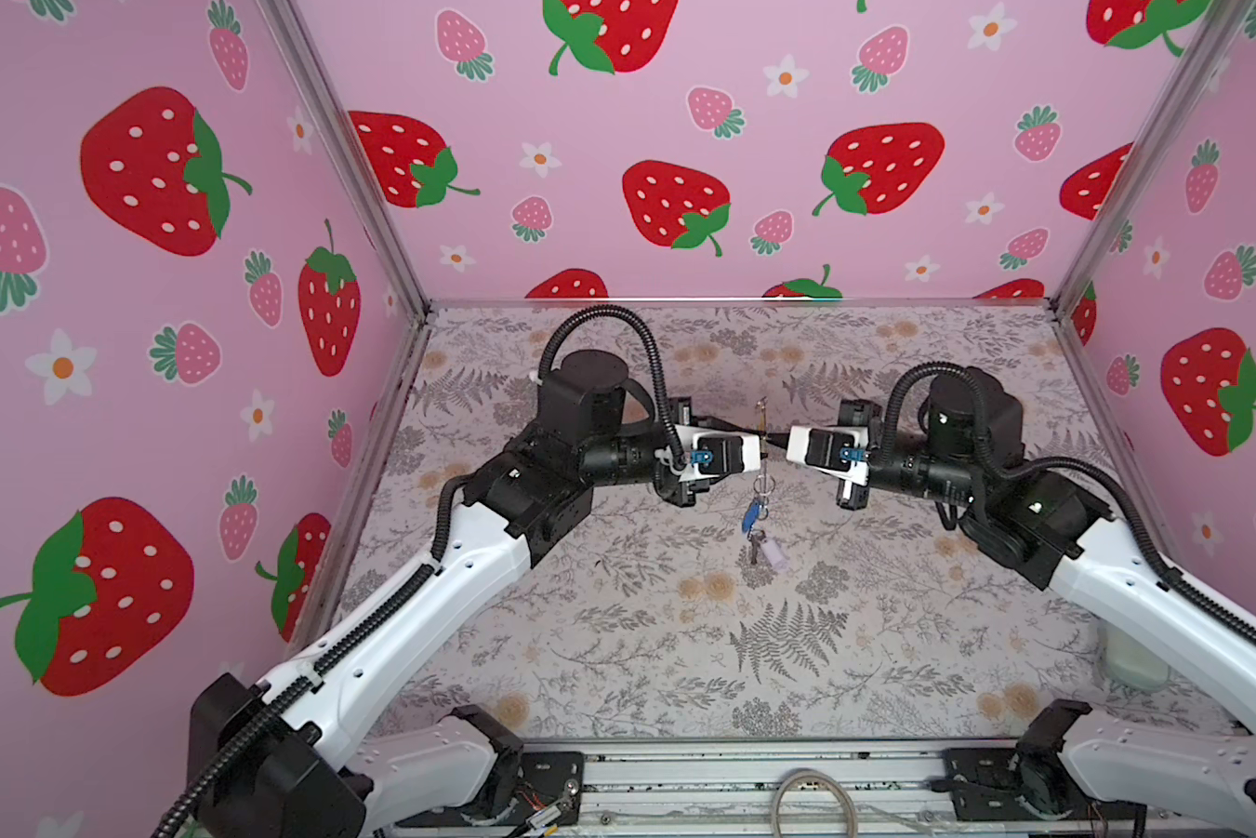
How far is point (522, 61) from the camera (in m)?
0.943
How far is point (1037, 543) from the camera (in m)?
0.517
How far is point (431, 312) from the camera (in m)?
1.252
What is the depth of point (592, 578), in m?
0.919
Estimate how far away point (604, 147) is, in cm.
104.1
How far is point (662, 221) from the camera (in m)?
1.144
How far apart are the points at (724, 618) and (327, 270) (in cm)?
75.2
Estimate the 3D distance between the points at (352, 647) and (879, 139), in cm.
93.9
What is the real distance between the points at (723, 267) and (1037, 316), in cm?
57.5
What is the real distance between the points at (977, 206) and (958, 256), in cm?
10.5
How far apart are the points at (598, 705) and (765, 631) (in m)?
0.223
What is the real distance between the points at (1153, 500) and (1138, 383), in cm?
18.2
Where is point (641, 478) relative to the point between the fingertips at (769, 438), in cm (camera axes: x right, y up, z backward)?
-12.3, -3.0, 6.3
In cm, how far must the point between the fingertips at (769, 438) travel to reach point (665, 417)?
16.7
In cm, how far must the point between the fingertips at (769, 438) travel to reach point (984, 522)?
21.7
